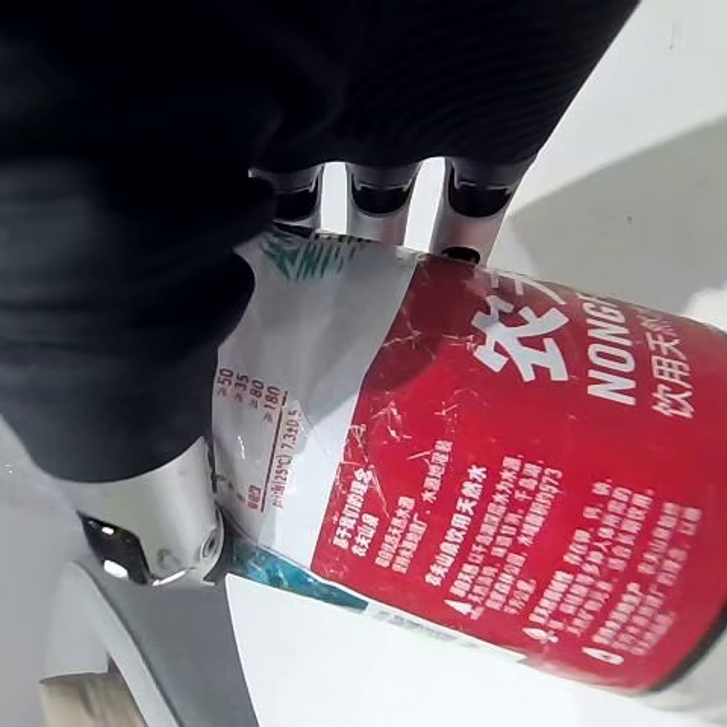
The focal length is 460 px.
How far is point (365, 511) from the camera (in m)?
0.083
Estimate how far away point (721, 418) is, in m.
0.079
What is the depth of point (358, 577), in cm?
8.8
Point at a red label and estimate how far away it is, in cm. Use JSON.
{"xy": [552, 483], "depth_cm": 7.7}
